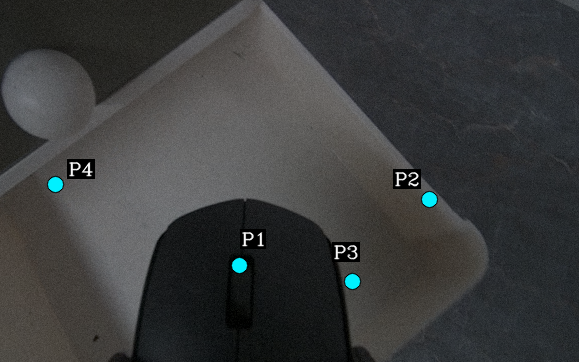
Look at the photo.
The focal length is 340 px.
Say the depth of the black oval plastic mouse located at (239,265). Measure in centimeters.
Around 8.9 cm.
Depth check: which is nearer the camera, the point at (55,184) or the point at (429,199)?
That would be the point at (429,199).
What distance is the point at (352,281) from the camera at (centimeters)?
Roughly 19.0 cm from the viewpoint.
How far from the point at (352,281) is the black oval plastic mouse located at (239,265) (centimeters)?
Roughly 11.5 cm.
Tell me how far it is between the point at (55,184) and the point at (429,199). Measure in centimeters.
My estimate is 20.7 cm.
